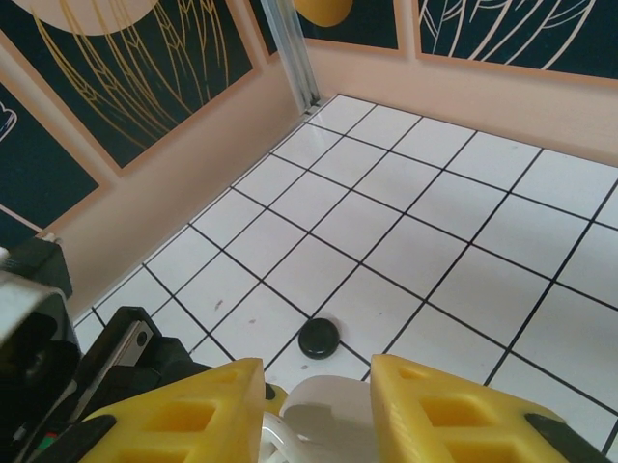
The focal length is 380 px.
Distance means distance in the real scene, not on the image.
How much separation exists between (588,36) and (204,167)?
0.603 m

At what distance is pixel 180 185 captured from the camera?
0.706 m

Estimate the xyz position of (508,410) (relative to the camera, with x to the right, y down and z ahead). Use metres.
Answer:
(0.033, 0.029, 0.063)

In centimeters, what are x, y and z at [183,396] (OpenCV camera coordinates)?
(-2.3, 3.0, 7.1)

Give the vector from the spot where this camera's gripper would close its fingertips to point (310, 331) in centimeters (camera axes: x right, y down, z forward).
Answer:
(0.0, 7.9, 35.8)

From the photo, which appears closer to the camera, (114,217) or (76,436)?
(76,436)

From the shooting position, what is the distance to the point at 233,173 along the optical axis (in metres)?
0.724

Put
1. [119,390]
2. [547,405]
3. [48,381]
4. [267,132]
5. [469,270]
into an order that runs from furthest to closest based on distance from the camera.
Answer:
[267,132]
[469,270]
[547,405]
[119,390]
[48,381]

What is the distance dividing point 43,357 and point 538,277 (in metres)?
0.471

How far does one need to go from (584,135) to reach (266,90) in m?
0.545

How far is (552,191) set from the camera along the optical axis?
494mm

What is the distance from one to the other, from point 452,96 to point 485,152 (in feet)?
0.350

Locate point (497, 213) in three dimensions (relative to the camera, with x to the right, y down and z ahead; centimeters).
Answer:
(24.8, -2.9, 49.8)

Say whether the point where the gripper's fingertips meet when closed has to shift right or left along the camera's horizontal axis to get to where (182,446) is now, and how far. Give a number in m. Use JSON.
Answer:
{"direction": "left", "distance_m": 0.021}

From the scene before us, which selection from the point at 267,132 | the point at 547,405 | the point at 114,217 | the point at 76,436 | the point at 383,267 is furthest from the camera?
the point at 267,132

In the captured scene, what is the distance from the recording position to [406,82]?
0.643 m

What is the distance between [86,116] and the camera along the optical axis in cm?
55.7

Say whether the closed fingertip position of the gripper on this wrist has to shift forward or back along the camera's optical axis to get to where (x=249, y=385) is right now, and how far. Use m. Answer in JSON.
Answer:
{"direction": "back", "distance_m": 0.018}

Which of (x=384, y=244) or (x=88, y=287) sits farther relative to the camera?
(x=88, y=287)

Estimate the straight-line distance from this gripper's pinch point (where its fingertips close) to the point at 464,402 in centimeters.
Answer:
3.6

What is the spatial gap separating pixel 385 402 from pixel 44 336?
78 millimetres

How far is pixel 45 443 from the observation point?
11.5 cm

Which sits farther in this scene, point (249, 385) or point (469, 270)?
point (469, 270)

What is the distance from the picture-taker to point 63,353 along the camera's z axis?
100 millimetres

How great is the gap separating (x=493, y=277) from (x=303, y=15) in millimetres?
565

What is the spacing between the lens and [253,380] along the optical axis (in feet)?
0.262

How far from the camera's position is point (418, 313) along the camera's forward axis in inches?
17.49
